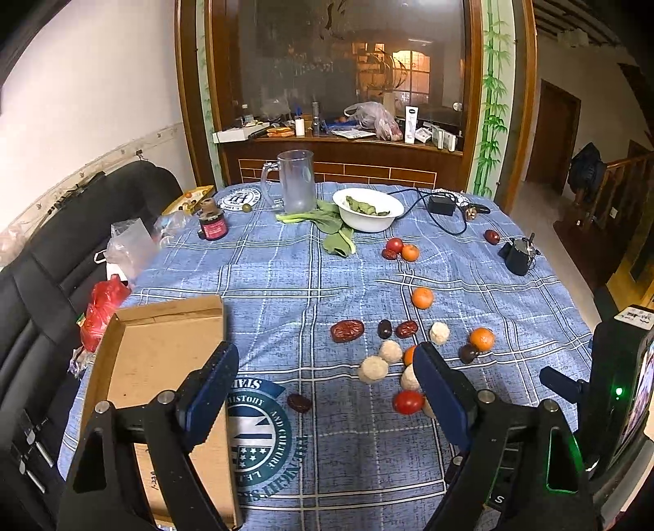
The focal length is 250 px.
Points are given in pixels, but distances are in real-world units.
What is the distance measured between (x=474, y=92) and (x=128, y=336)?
125.4 centimetres

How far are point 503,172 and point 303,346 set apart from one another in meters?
1.199

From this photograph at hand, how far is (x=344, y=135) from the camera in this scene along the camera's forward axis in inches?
36.24

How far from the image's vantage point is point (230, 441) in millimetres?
217

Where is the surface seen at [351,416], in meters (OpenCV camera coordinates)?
(0.028, 0.155, 0.243)

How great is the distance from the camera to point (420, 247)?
1.502 feet

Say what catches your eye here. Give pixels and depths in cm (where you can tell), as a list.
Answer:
- black pouch [516,255]: 39.3 cm
- black sofa [41,286]
- glass mug [297,181]
- empty shallow cardboard box [164,347]: 29.9 cm
- white bowl [368,222]: 47.8 cm
- dark red jar [212,224]: 49.1 cm

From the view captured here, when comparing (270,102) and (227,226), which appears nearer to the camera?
(227,226)

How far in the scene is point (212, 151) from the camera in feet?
4.386

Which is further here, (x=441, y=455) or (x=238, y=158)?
(x=238, y=158)

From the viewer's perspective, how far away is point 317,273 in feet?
1.390

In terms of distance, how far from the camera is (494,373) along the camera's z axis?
261 millimetres

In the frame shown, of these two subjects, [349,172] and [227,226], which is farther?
[349,172]

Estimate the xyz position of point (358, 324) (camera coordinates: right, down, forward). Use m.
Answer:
(0.041, 0.064, 0.318)

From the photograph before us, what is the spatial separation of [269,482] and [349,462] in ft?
0.278

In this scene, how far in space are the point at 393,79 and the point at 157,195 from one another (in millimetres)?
1298

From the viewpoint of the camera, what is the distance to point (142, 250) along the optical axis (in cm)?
68.7

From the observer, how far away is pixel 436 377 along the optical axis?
84mm
